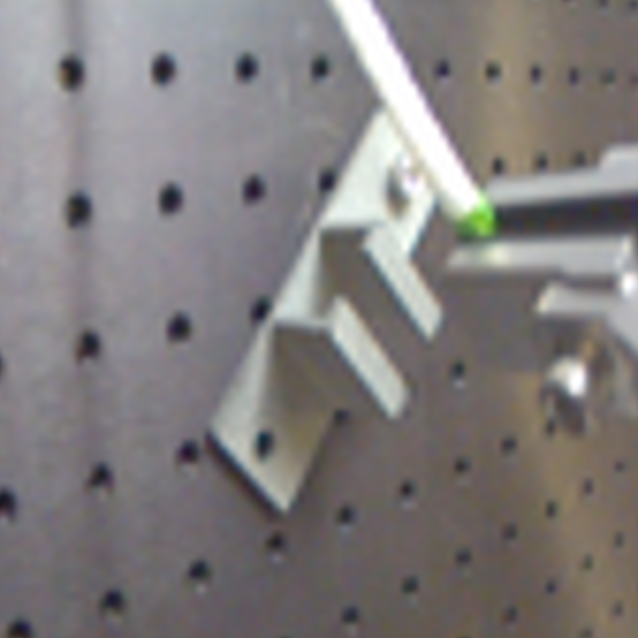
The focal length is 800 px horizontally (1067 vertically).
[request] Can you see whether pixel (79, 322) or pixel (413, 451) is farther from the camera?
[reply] Pixel (413, 451) lies farther out.
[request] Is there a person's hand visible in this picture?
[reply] No, no hand is visible.
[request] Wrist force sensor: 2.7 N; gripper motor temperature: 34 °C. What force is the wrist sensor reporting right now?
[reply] The wrist force sensor is reporting 2.7 N.
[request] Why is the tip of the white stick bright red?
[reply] It isn't red; the tip is green.
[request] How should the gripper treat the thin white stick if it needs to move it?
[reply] Hold it gently but firmly along its length, and avoid bending it or knocking its tip against the metal.
